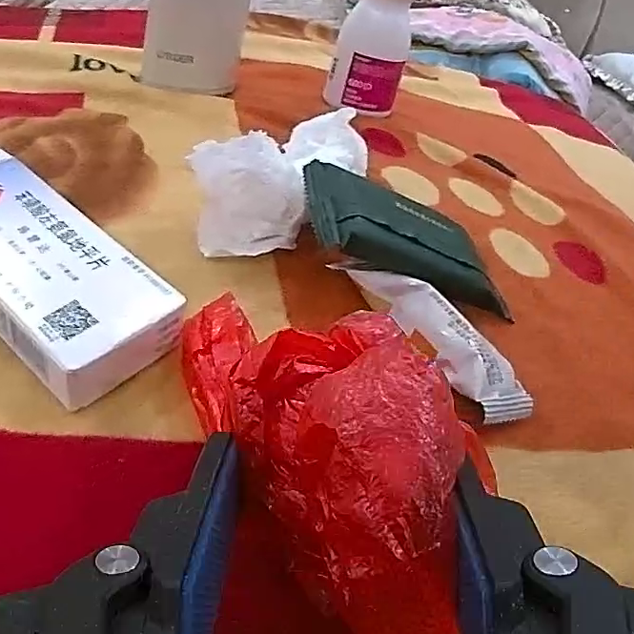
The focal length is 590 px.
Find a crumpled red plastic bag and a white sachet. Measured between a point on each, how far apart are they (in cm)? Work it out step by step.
Crumpled red plastic bag: at (357, 451), depth ≈ 10.0 cm
White sachet: at (452, 346), depth ≈ 19.5 cm
Gap in the image plane ≈ 3.8 cm
Depth gap = 19.5 - 10.0 = 9.5 cm
Total distance = √(gap in the image plane² + depth gap²) = √(3.8² + 9.5²) = 10.2 cm
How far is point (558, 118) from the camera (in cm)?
52.6
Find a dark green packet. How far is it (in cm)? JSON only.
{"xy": [404, 241], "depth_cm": 21.5}
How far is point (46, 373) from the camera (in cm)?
15.1
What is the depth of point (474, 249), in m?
0.259
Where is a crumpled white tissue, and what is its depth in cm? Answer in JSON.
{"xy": [261, 189], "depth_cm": 21.2}
